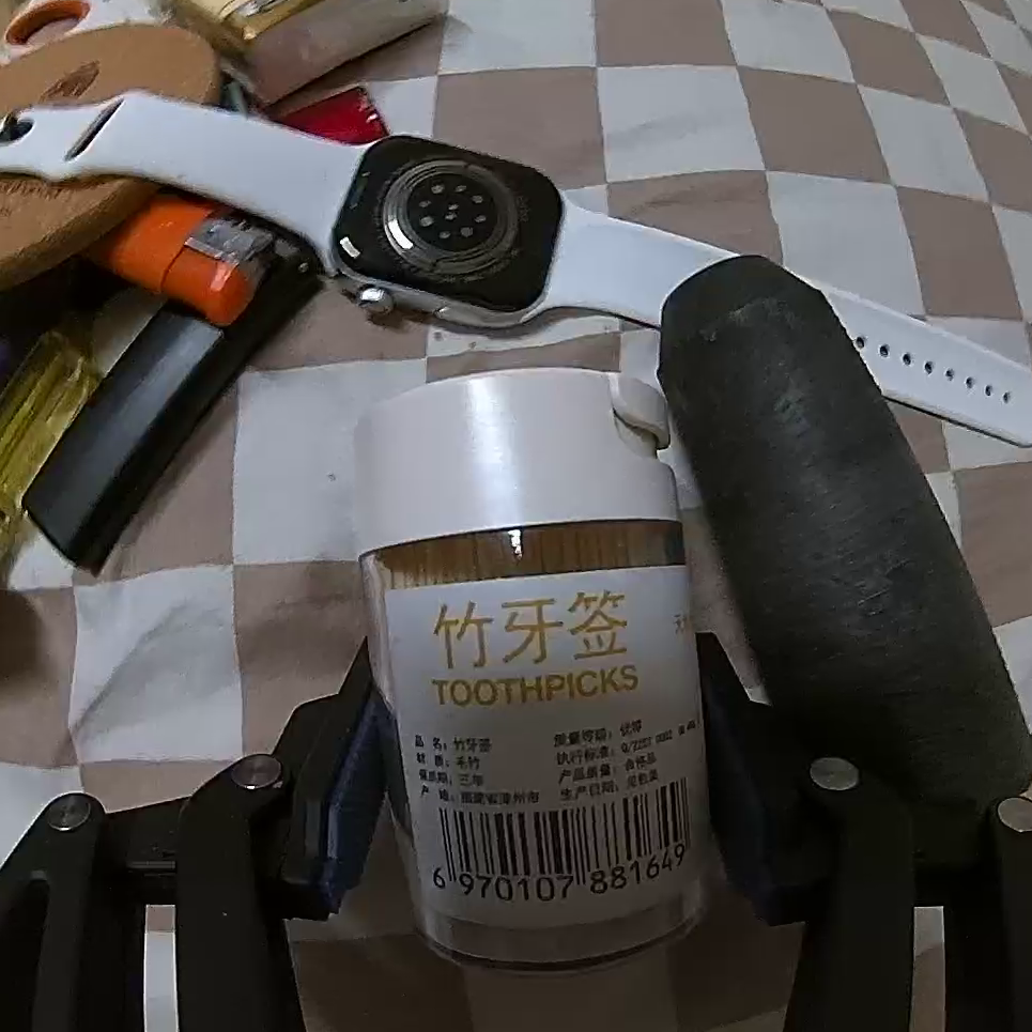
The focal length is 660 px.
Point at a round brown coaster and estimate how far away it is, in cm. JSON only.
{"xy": [25, 229], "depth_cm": 10.2}
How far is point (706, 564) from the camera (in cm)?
12.3
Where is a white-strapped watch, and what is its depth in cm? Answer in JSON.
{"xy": [364, 200], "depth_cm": 12.5}
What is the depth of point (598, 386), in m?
0.090
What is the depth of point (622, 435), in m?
0.090
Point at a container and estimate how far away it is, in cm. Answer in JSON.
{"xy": [524, 572], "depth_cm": 8.2}
